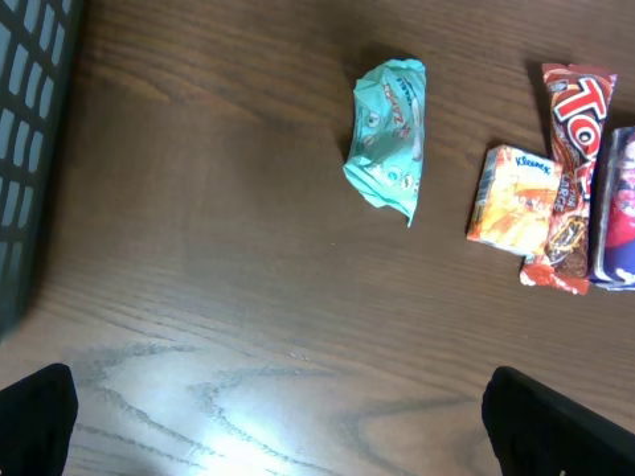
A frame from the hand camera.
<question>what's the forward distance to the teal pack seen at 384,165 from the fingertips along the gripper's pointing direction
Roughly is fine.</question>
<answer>22cm or so.</answer>
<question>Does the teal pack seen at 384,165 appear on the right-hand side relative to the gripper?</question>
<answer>yep</answer>
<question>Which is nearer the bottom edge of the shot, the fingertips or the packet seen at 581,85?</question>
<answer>The fingertips are nearer the bottom of the shot than the packet seen at 581,85.</answer>
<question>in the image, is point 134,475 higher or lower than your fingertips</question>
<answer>In the image, point 134,475 appears lower than the fingertips.</answer>
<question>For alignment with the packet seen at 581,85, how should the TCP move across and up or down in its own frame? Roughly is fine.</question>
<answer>Move the gripper 22cm to the right and 4cm up.</answer>
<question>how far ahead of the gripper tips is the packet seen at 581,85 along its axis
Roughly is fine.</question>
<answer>Approximately 26cm.</answer>
